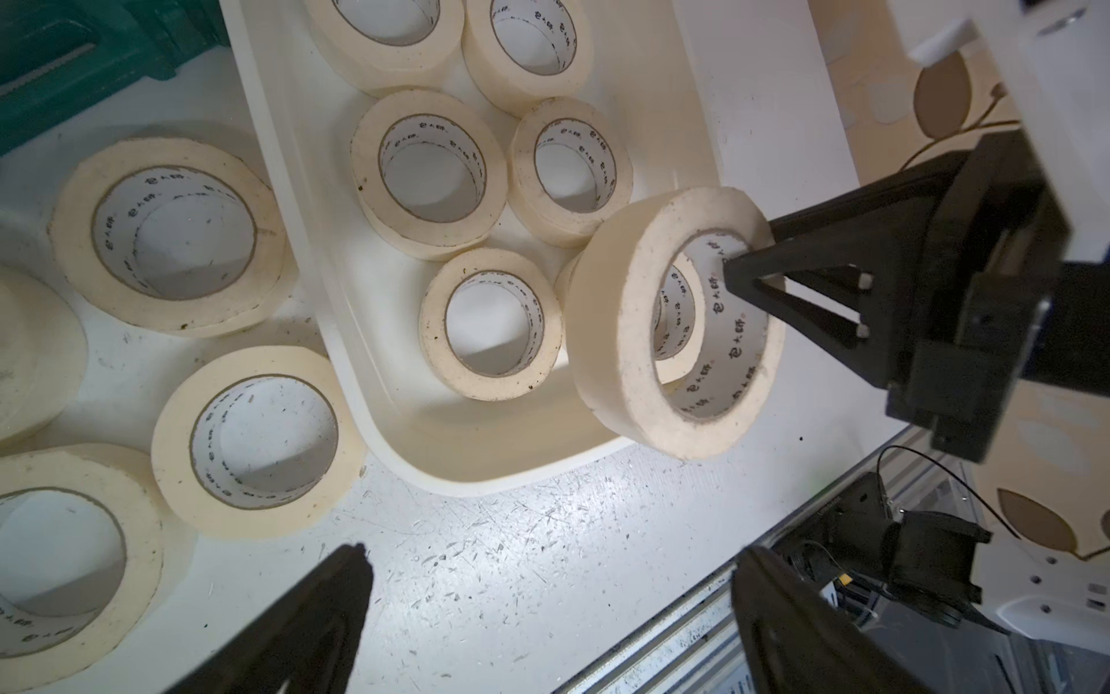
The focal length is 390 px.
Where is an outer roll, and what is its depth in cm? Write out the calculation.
Pixel: (568, 124)
Endpoints: (517, 216), (611, 125)
Size in the image = sqrt((611 - 517)^2 + (216 - 125)^2) = 131 px
True size ≈ 12.1 cm
Distance from the camera = focal length * true size / size in the image = 390 * 12.1 / 131 = 36.0 cm
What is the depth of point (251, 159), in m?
0.287
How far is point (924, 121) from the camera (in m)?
0.532
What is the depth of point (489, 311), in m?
0.340
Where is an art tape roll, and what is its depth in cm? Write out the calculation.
Pixel: (707, 222)
Endpoints: (656, 196), (692, 458)
Size in the image = sqrt((692 - 656)^2 + (458 - 196)^2) = 264 px
True size ≈ 10.8 cm
Distance from the camera = focal length * true size / size in the image = 390 * 10.8 / 264 = 16.0 cm
